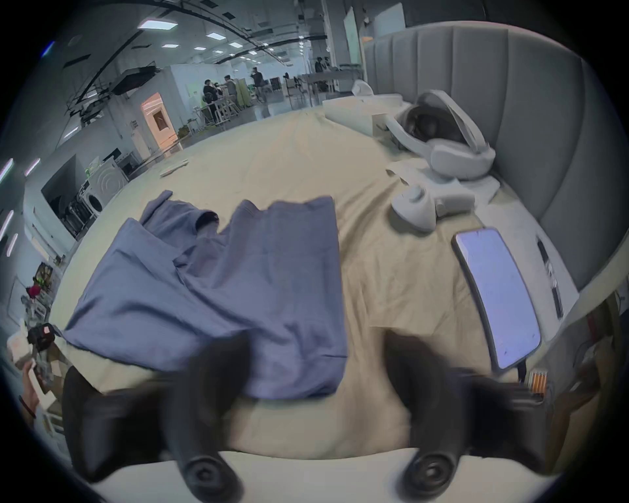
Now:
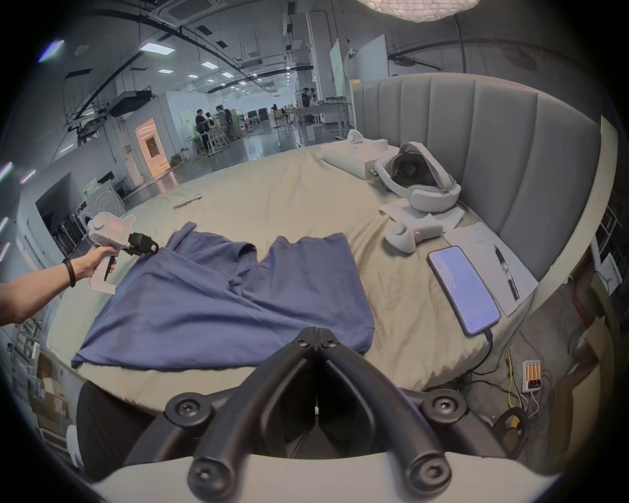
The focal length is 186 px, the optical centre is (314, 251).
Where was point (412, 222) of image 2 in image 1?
[432, 188]
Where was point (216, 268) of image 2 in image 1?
[174, 243]
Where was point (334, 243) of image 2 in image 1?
[316, 210]
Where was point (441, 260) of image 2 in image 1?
[472, 247]
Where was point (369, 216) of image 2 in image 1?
[371, 177]
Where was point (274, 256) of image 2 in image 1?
[230, 227]
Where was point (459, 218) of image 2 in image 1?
[494, 192]
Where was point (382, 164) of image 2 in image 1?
[394, 116]
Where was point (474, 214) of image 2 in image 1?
[510, 190]
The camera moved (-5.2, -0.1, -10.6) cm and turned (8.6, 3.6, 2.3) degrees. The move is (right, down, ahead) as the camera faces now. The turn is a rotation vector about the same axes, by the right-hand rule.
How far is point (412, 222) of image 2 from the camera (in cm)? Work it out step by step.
Match in image 1: (432, 188)
Lens distortion: too large to triangulate
Depth by eye ~ 34.5 cm
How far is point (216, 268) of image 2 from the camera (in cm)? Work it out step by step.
Match in image 1: (174, 243)
Lens distortion: too large to triangulate
Depth by eye ~ 33.4 cm
